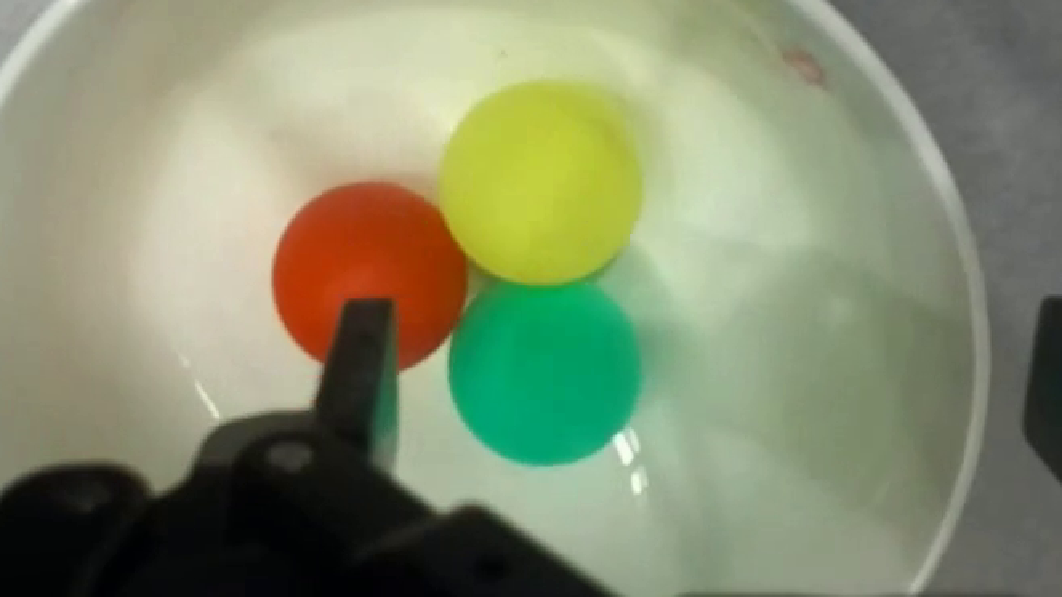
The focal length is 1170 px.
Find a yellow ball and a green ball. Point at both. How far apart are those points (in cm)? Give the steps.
Yellow ball: pixel (543, 160), depth ≈ 22.3 cm
Green ball: pixel (543, 356), depth ≈ 23.4 cm
Gap in the image plane ≈ 3.9 cm
Depth gap = 23.4 − 22.3 = 1.1 cm
Total distance = √(gap in the image plane² + depth gap²) = √(3.9² + 1.1²) = 4.1 cm
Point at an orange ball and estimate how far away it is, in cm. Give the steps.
Position in the image: (366, 248)
Edges: (275, 263), (466, 283)
Span in the image = √((466 − 275)² + (283 − 263)²) = 192 px
Physical span ≈ 3.9 cm
Depth = focal length × physical span / span in the image = 1170 × 3.9 / 192 = 23.8 cm
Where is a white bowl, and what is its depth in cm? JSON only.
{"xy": [258, 68], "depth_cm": 23.6}
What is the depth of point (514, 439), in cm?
23.7
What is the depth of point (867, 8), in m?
0.245
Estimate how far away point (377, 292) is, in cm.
23.1
